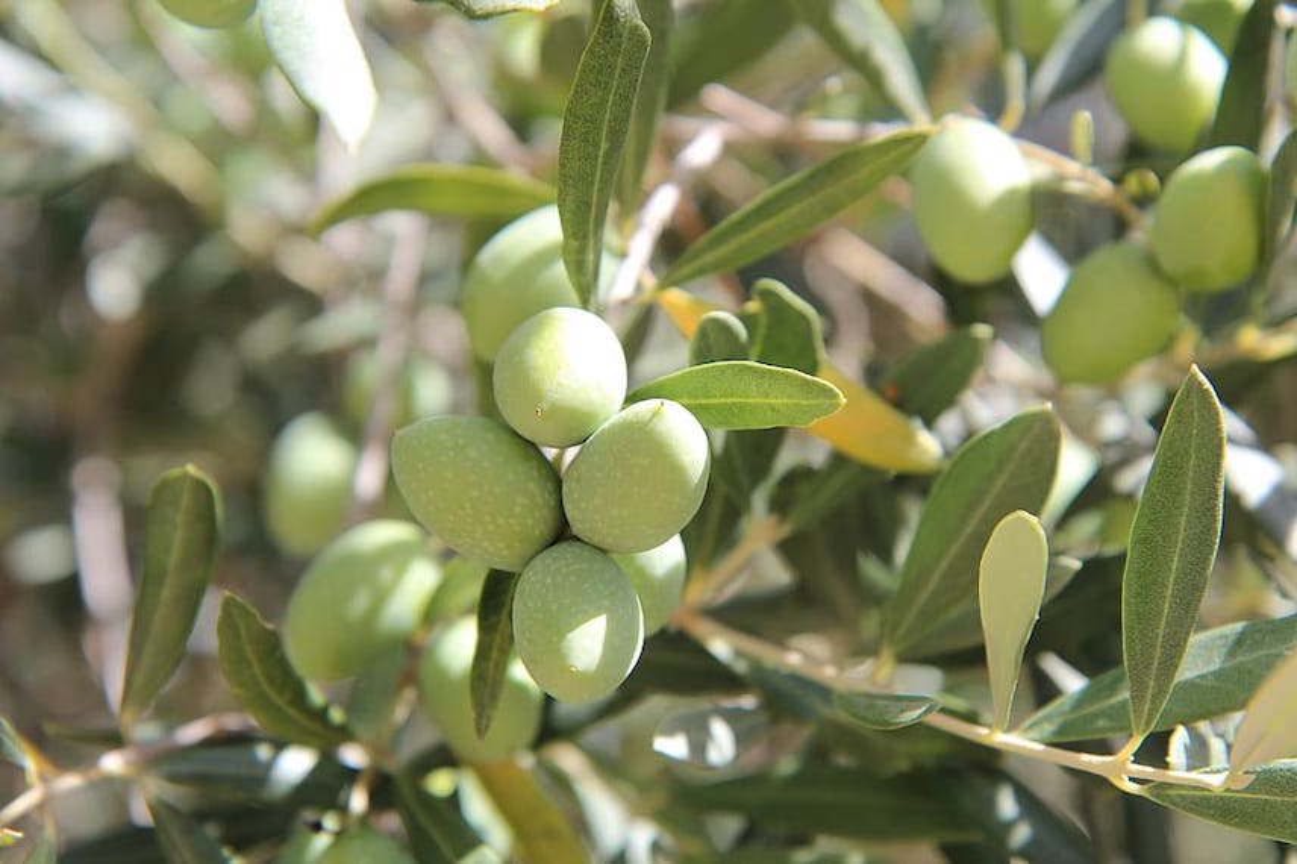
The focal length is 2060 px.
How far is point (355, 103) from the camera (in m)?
0.28
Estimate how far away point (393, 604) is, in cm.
32.6
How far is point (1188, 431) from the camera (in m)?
0.26
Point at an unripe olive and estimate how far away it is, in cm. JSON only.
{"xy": [479, 488], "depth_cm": 25.7}
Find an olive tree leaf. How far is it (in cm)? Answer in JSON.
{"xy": [1170, 549], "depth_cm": 26.7}
